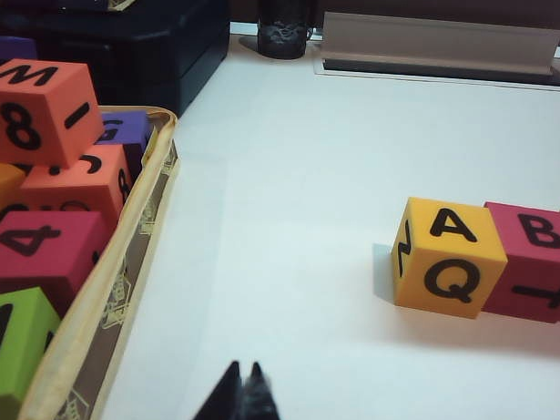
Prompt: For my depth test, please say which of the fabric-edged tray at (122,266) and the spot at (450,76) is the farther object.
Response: The spot at (450,76).

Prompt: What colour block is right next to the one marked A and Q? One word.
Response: Pink

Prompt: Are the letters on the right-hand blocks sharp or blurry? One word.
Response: Sharp

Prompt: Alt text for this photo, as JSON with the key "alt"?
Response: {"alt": "Colourful letter and number blocks on a white surface, with more in a container at the left"}

